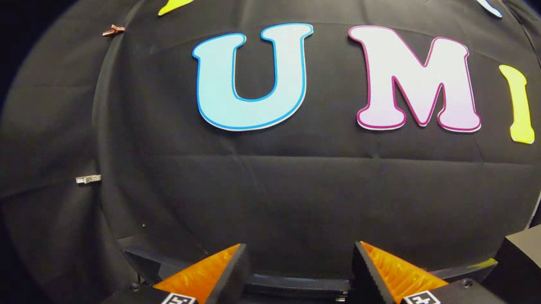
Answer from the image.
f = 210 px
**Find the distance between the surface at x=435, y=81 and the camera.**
About 0.378 metres.

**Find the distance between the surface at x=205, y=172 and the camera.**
About 0.545 metres.

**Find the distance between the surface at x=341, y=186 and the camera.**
About 0.460 metres.

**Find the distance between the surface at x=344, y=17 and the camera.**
About 0.427 metres.

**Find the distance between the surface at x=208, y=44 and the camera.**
About 0.528 metres.

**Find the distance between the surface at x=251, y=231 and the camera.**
About 0.526 metres.

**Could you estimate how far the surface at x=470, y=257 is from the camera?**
About 0.351 metres.

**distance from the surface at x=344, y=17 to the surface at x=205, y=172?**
About 0.604 metres.

